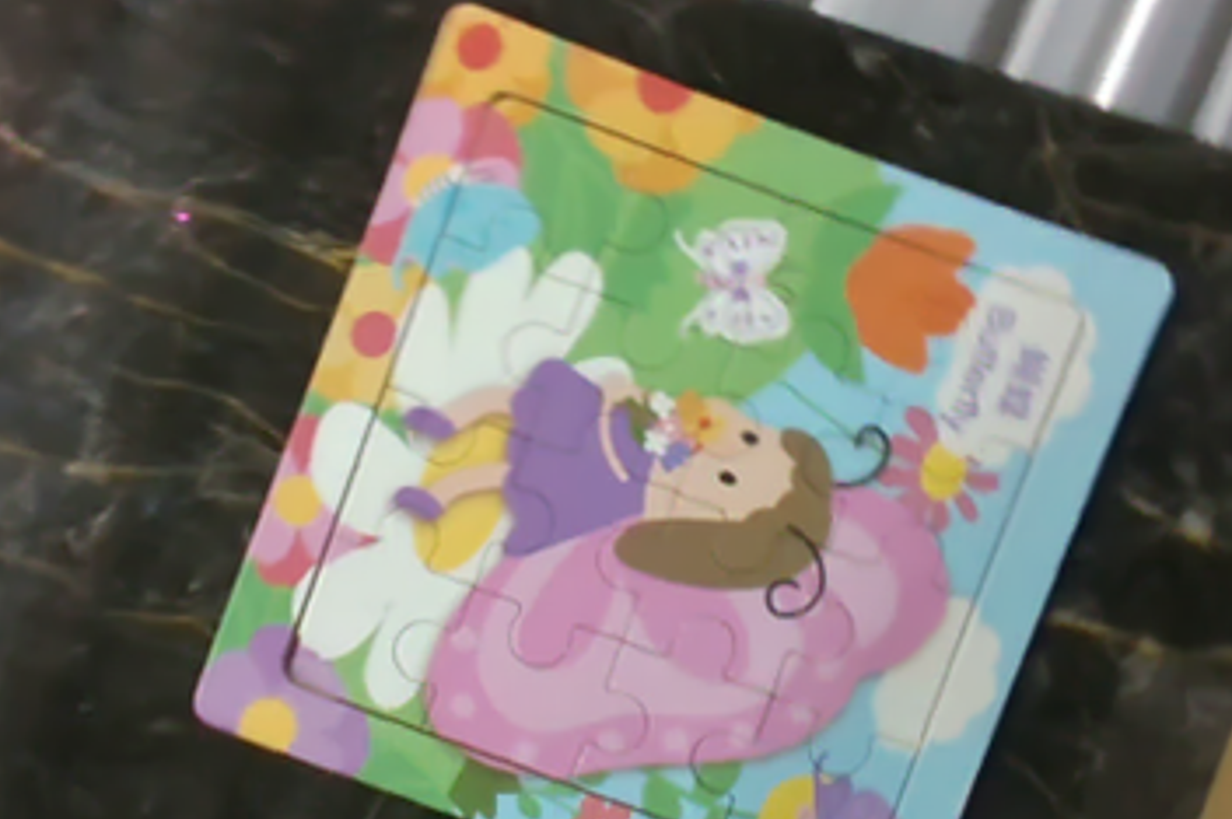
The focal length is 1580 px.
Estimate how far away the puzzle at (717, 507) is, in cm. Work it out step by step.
True size ~ 14.8 cm
Endpoints: (321, 357), (1031, 626)
Size in the image = sqrt((1031 - 321)**2 + (626 - 357)**2) = 759 px
Depth = focal length * true size / size in the image = 1580 * 14.8 / 759 = 30.8 cm
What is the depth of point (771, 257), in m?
0.303
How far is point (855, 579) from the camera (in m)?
0.307
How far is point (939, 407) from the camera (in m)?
0.305
